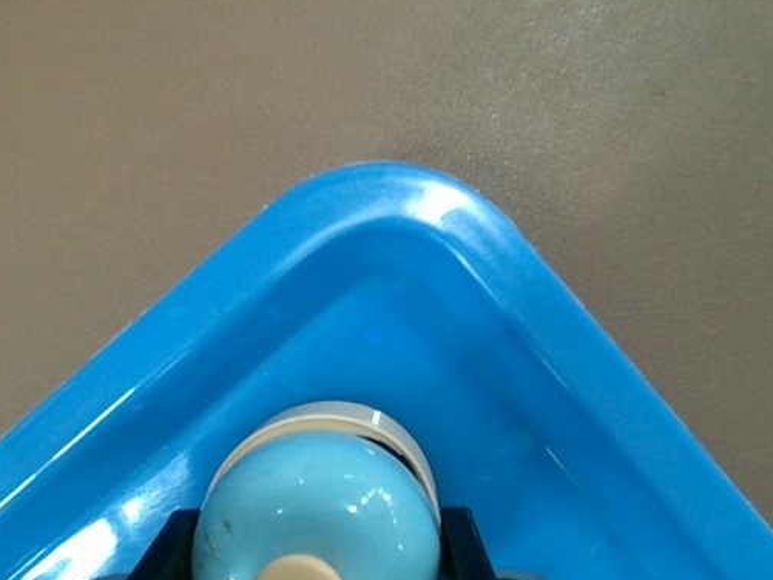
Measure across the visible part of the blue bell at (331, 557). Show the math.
Real size ≈ 5.4 cm
Edge pixels: (193, 557), (440, 557)
Size in the image = 440 − 193 = 247 px
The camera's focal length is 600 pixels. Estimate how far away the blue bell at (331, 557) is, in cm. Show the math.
Distance = focal length × real size ÷ size in the image = 600 × 5.4 ÷ 247 = 13.1 cm
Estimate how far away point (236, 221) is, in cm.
16.6
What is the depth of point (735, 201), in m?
0.157
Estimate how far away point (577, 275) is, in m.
0.160
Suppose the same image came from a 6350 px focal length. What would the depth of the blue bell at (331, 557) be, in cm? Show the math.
Distance = focal length × real size ÷ size in the image = 6350 × 5.4 ÷ 247 = 138.8 cm
